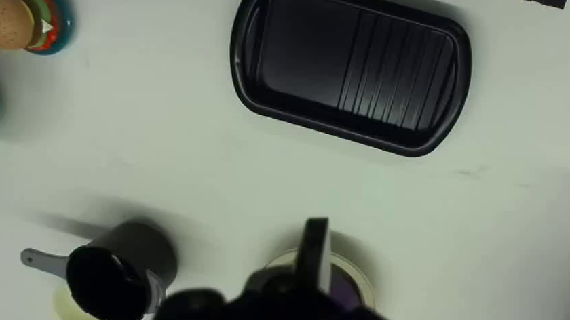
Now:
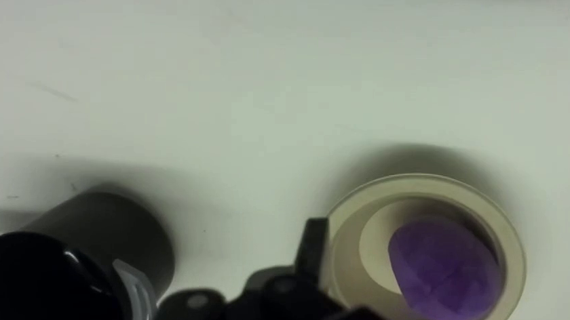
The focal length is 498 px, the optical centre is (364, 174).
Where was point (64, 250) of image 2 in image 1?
[112, 254]
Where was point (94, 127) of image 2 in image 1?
[143, 186]
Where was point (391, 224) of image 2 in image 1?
hidden
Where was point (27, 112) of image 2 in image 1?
[105, 171]
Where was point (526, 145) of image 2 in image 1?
[387, 240]
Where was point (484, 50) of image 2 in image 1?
[368, 187]
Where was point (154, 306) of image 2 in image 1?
[164, 294]
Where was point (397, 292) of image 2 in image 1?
hidden
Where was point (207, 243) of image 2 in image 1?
[198, 262]
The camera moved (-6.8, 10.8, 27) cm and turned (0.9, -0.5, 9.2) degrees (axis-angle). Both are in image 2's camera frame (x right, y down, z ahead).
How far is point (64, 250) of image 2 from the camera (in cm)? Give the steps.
Match in image 1: (112, 254)
Lens distortion: small
Without the rotation = (112, 254) rotated by (-0.9, 0.5, -9.2) degrees = (133, 301)
Parallax in x = 133 - 64 = 69 px
Pixels from centre = 133 - 364 = -231 px
Depth = (focal length * move right - pixels from centre * move ahead) / parallax = (498 * (-6.8) - (-231) * 27) / 69 = (-3386.4 - (-6237)) / 69 = 2850.6 / 69 = 41.3 cm
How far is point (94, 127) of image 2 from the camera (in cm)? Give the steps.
Match in image 1: (143, 186)
Lens distortion: small
Without the rotation = (143, 186) rotated by (-0.9, 0.5, -9.2) degrees = (153, 228)
Parallax in y = 228 - 127 = 101 px
Pixels from centre = 228 - 174 = 54 px
Depth = (focal length * move down - pixels from centre * move ahead) / parallax = (498 * 10.8 - 54 * 27) / 101 = (5378.4 - 1458) / 101 = 3920.4 / 101 = 38.8 cm
